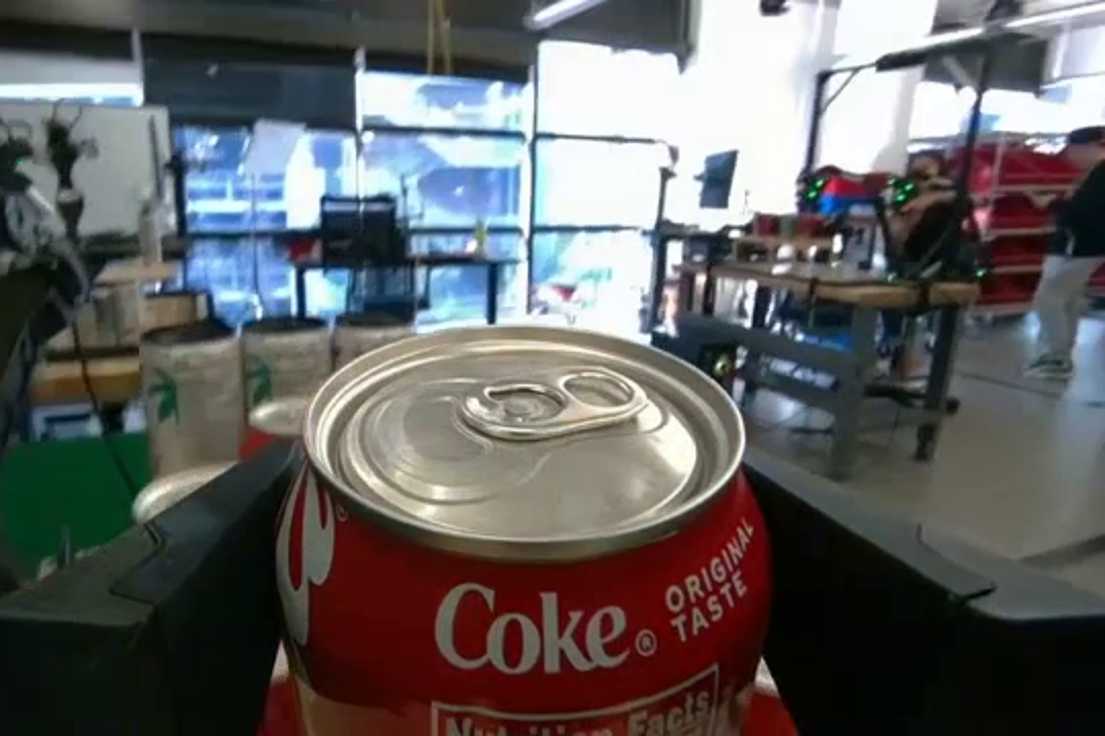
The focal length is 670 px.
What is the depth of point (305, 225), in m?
4.13
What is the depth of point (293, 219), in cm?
414.7
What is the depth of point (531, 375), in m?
0.10
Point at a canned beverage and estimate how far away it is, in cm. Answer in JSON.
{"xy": [522, 563], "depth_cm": 7.0}
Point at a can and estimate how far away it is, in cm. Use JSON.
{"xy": [191, 366], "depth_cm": 37.2}
